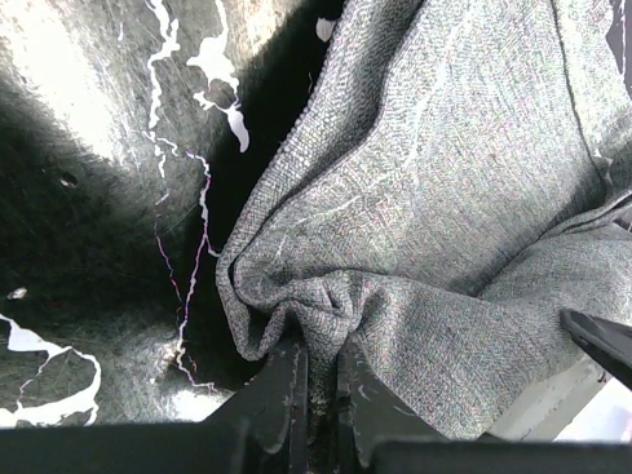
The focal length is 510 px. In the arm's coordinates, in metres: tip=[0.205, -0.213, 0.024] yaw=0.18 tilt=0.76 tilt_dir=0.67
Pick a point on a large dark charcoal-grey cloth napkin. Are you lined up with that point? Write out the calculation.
Large dark charcoal-grey cloth napkin: at (433, 207)
Spot straight below the gripper: (296, 317)
Offset right in the image: about 0.061 m
Offset up in the image: about 0.021 m
Image right, in the arm's axes = (cos(yaw), sin(yaw)) = (cos(0.18), sin(0.18)) = (0.984, 0.179)
Image up, in the arm's axes = (-sin(yaw), cos(yaw)) = (-0.179, 0.984)
Move = offset right * image right + offset up * image up = 0.061 * (0.984, 0.179) + 0.021 * (-0.179, 0.984) = (0.056, 0.032) m
New position = tip + move = (0.205, -0.213) + (0.056, 0.032) = (0.261, -0.181) m
Length of the move = sqrt(0.056^2 + 0.032^2) = 0.064 m
Lined up (within 0.02 m)? 0.064 >= 0.02, so no
